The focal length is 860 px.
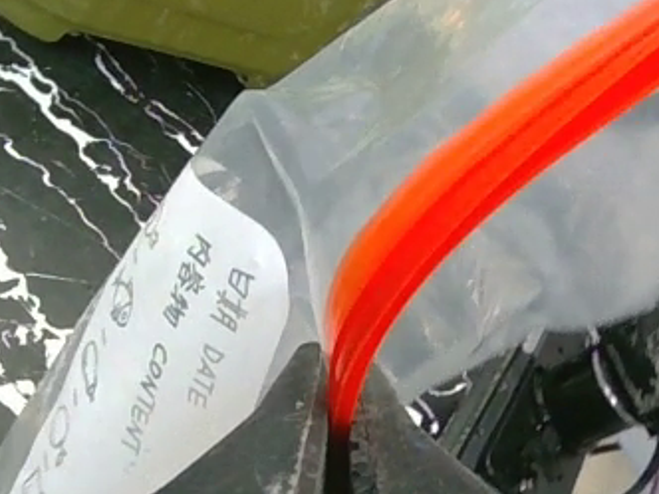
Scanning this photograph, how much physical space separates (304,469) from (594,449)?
0.571 m

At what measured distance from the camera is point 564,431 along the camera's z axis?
572mm

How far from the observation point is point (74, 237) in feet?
1.408

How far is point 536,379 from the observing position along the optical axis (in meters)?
0.583

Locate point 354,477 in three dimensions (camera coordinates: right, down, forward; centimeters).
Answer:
(0.3, 2.3, 8.7)

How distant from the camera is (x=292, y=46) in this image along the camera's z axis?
0.528 meters

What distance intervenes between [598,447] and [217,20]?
39.9 centimetres

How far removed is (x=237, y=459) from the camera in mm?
93

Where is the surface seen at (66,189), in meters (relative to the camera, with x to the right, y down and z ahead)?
(-0.134, -0.029, 0.441)

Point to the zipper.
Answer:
(556, 100)

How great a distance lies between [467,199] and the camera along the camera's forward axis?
0.109 m

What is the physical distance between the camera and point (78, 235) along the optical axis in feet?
1.416

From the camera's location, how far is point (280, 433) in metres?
0.100

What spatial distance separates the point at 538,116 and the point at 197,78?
0.459 metres

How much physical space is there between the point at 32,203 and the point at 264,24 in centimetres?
17.1
